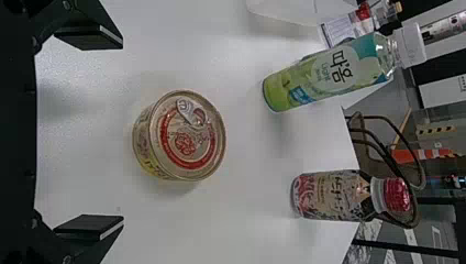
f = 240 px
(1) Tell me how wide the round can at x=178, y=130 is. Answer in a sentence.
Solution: I'd estimate 8.0 cm.
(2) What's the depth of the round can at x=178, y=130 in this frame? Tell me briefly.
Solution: 19.3 cm from the camera.
